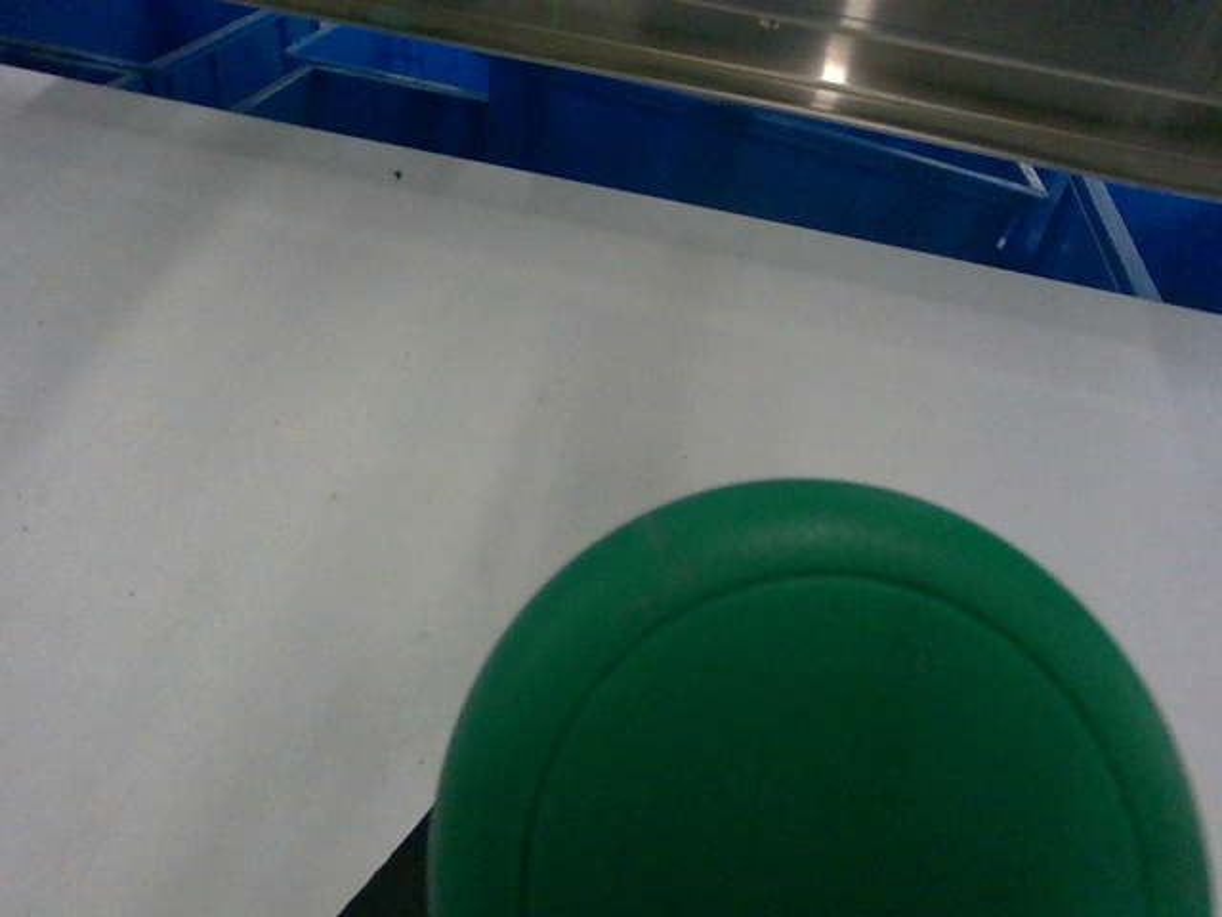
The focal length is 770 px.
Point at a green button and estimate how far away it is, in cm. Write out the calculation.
Location: (821, 707)
Edges: (468, 698), (1152, 698)
Span in the image = 1152 - 468 = 684 px
Actual span ≈ 6.1 cm
Distance = focal length × actual span / span in the image = 770 × 6.1 / 684 = 6.9 cm
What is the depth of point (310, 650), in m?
0.25
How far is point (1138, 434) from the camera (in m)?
0.34
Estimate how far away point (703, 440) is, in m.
0.31
